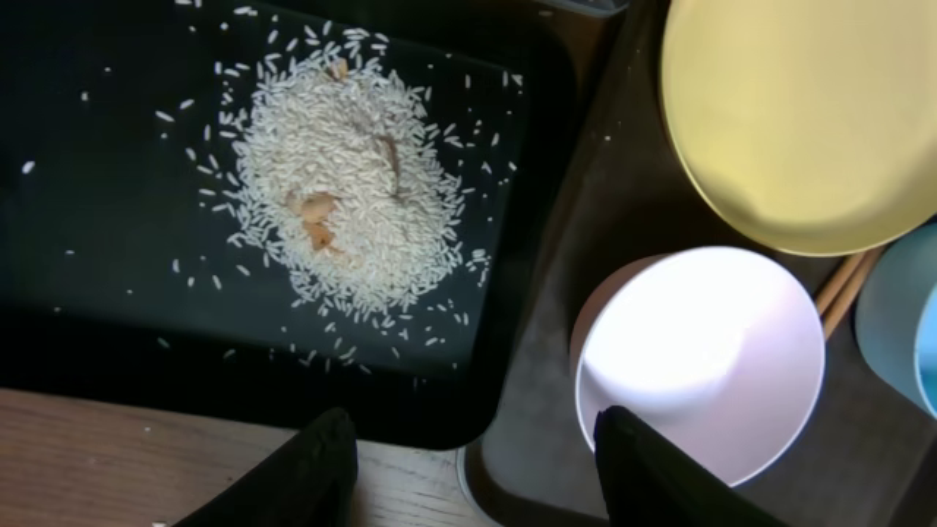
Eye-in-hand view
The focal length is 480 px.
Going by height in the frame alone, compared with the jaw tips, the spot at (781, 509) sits lower.
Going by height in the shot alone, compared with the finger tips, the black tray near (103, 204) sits higher.
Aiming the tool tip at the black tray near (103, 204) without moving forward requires 16.7cm left and 0.3cm up.
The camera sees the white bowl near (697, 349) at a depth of 26.1cm.
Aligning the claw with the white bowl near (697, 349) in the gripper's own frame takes 12.5cm right and 8.5cm down.
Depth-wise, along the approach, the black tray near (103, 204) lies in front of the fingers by 13.3cm.
